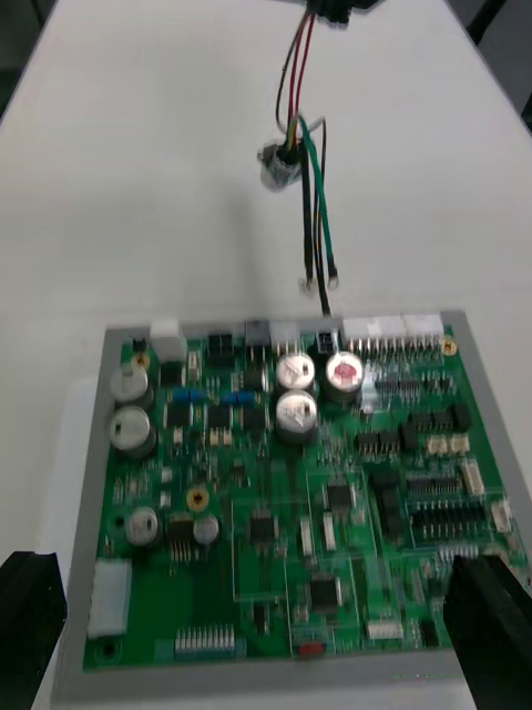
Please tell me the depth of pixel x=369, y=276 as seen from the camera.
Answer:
44.0 cm
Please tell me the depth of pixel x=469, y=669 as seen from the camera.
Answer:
9.1 cm
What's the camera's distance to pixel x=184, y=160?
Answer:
54.6 cm
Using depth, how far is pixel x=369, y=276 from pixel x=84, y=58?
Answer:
61.9 cm
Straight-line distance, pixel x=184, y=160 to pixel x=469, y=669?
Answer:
57.0 cm
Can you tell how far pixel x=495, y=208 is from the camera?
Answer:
49.3 cm
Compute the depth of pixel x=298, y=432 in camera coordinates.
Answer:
18.5 cm
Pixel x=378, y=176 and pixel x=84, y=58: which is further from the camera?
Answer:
pixel x=84, y=58
